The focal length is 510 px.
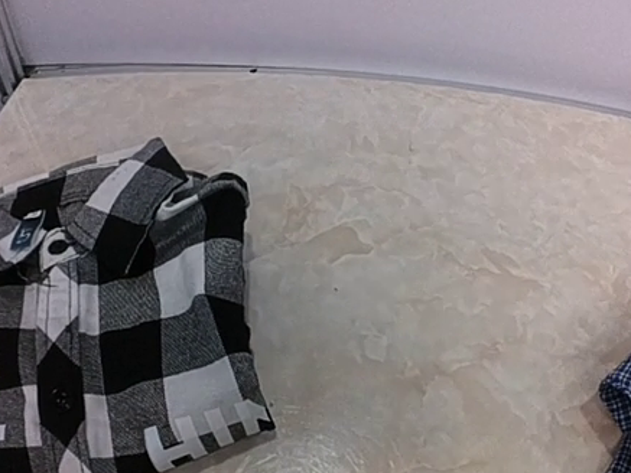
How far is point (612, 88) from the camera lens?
47.7 cm

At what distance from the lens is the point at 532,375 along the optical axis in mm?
286

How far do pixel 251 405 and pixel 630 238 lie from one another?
322 mm

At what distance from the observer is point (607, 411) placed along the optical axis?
27.1cm

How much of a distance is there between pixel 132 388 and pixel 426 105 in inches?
13.24

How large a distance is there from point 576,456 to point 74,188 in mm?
355

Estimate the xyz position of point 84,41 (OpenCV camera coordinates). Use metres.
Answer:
(-0.243, -0.204, 0.471)

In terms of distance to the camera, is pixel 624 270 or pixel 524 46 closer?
pixel 624 270

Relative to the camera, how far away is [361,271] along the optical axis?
329 mm

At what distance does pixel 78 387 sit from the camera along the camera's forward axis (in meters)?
0.235

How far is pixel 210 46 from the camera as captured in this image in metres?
0.479

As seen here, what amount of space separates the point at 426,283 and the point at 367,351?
64 millimetres

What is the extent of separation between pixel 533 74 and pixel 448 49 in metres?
0.096

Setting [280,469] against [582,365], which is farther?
[582,365]

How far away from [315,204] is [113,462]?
21.8cm

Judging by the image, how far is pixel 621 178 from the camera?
40.2 centimetres

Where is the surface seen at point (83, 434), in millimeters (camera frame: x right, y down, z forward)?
(-118, 95, 223)

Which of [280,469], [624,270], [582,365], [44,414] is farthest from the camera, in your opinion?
[624,270]

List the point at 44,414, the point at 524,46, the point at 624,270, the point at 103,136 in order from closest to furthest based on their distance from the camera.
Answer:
1. the point at 44,414
2. the point at 624,270
3. the point at 103,136
4. the point at 524,46

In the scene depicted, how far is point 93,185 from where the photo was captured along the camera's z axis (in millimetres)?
310

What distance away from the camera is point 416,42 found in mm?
465

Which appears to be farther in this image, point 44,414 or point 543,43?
point 543,43

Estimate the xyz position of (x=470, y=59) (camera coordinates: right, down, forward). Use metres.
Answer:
(0.150, -0.180, 0.475)
